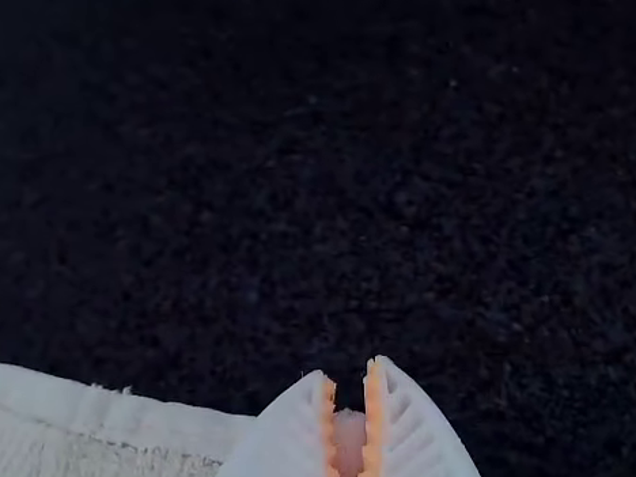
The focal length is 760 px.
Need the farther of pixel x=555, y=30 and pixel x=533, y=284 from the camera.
Pixel x=555, y=30.
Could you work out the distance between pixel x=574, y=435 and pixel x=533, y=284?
~1 inch.
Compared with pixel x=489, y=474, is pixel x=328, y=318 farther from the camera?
Yes.
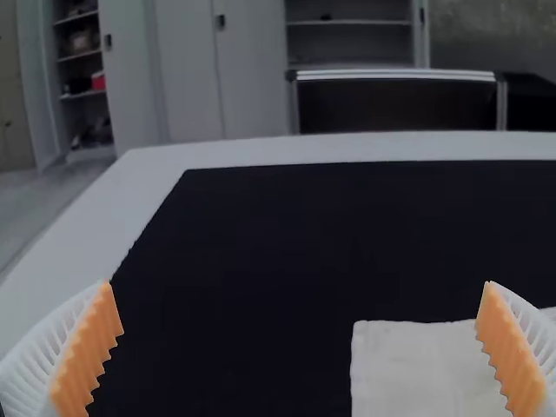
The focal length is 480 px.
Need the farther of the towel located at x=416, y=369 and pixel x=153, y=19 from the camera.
Pixel x=153, y=19.
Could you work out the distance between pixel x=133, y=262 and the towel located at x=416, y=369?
~15 inches.
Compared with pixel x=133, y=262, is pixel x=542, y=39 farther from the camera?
Yes.
